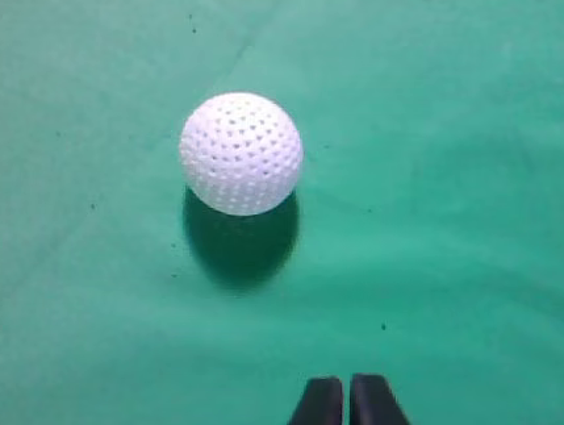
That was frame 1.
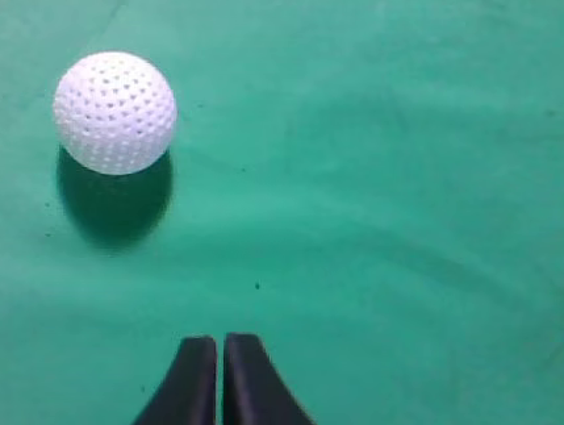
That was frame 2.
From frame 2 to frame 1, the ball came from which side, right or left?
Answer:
Left
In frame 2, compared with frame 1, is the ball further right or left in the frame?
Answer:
Left
